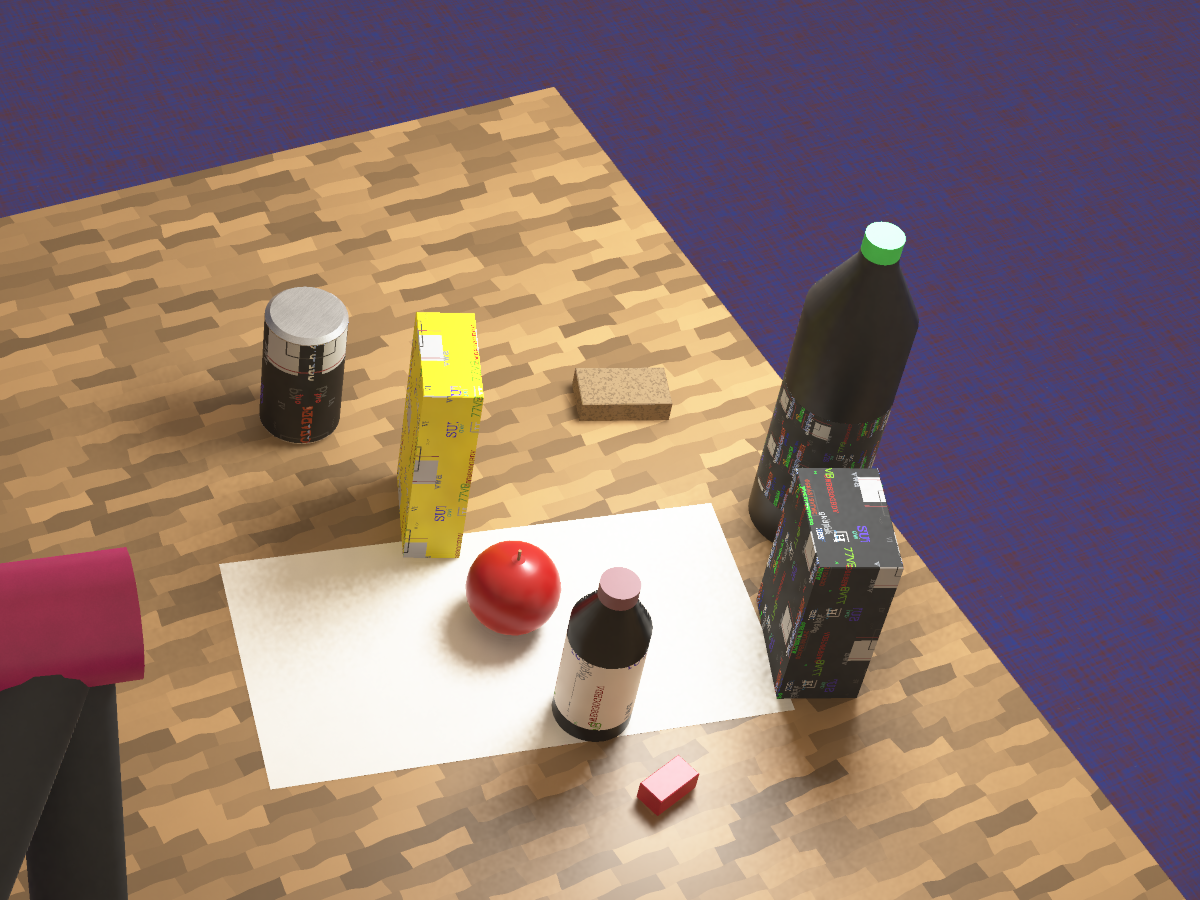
How far do you reckon the bottle seen at [839, 372] is from the can seen at [303, 364]?
=> 0.42 metres
does point [325, 303] exceed 1.4 metres in distance from the camera
=> yes
Determine the distance from the box seen at [621, 394] to point [155, 189].
=> 0.47 metres
Camera-to-can seen at [303, 364] range?
=> 1.88 metres
How far from the camera would you say the box seen at [621, 394] is?
=> 2.02 metres
distance camera the bottle seen at [839, 372]
=> 1.80 metres
Estimate depth: point [803, 415].
=> 1.85 metres
